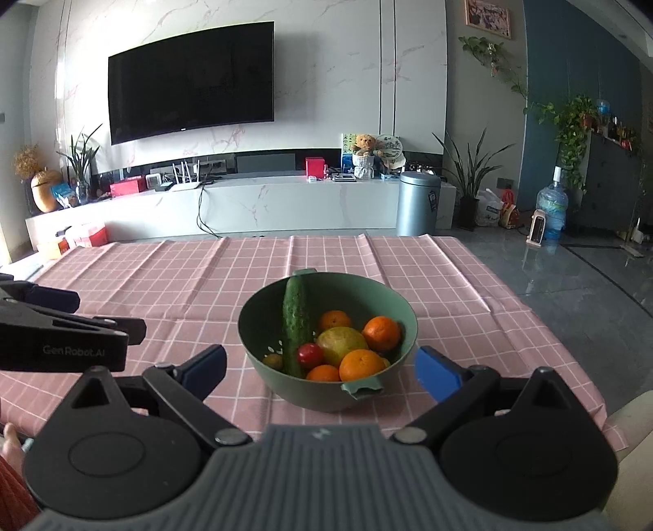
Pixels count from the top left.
Looking through the camera, the yellow fruit at 340,343 is about 315 millimeters away.
Measured from the camera, the closer of the point at 158,301 and the point at 512,484 is the point at 512,484.
Comparing the point at 330,253 with the point at 494,68, the object at greater depth is the point at 494,68.
The straight-line distance between the point at 295,288 and the yellow fruit at 340,343 is 96 millimeters.
The point at 189,96 lies at roughly 1584 millimeters from the camera.
The point at 131,89 has a depth from the camera of 1482 millimeters.
The z-distance from the camera to the point at 295,288 is 373 millimeters.
